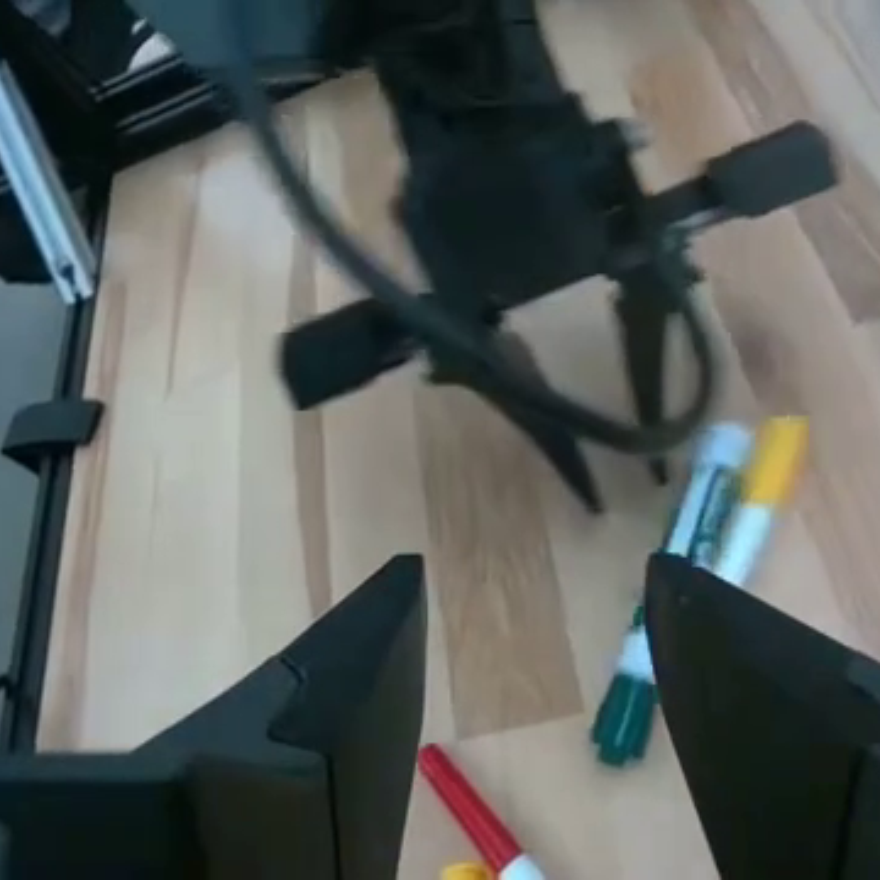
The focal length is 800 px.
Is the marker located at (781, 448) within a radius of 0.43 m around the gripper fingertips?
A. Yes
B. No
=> A
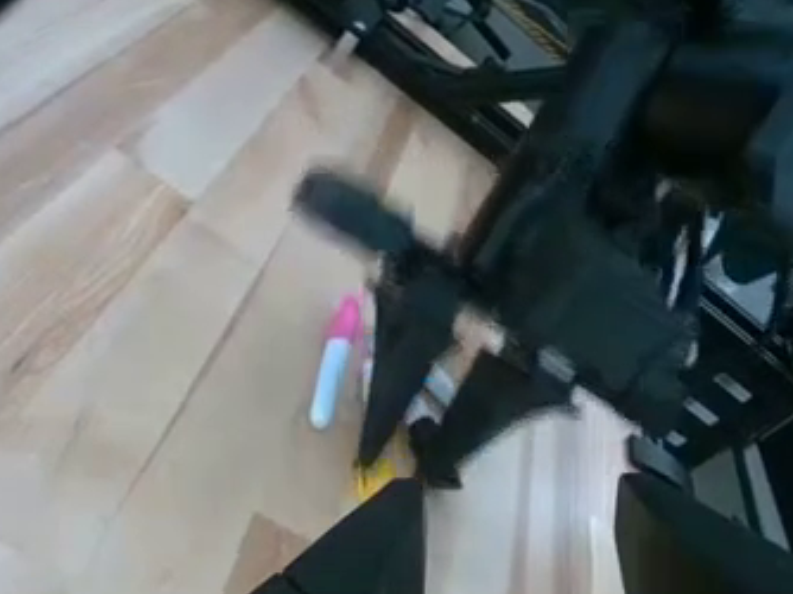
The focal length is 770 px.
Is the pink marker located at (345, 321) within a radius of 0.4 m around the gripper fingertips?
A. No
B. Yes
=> B
